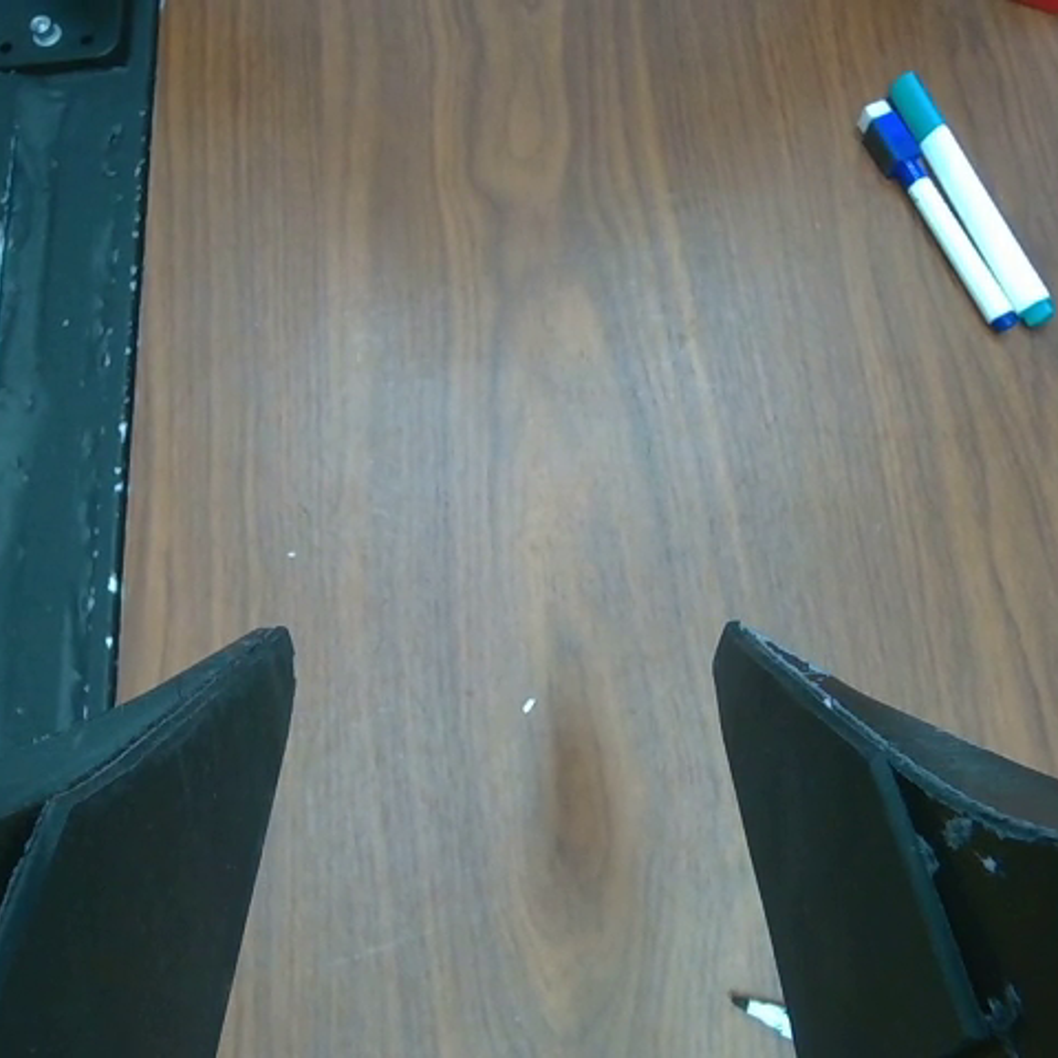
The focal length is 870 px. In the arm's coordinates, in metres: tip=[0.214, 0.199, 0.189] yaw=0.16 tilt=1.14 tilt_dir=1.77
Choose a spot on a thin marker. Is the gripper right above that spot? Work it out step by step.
Thin marker: pixel (891, 144)
Where the gripper would land: (538, 717)
Offset right in the image ≈ 0.148 m
Offset up in the image ≈ 0.231 m
Image right, in the arm's axes = (cos(yaw), sin(yaw)) = (cos(0.16), sin(0.16)) = (0.987, 0.159)
Image up, in the arm's axes = (-sin(yaw), cos(yaw)) = (-0.159, 0.987)
Move = offset right × image right + offset up × image up = 0.148 × (0.987, 0.159) + 0.231 × (-0.159, 0.987) = (0.109, 0.252) m
New position = tip + move = (0.214, 0.199) + (0.109, 0.252) = (0.323, 0.451) m
Length of the move = √(0.109² + 0.252²) = 0.275 m
Lined up (within 0.02 m)? 0.275 ≥ 0.02, so no
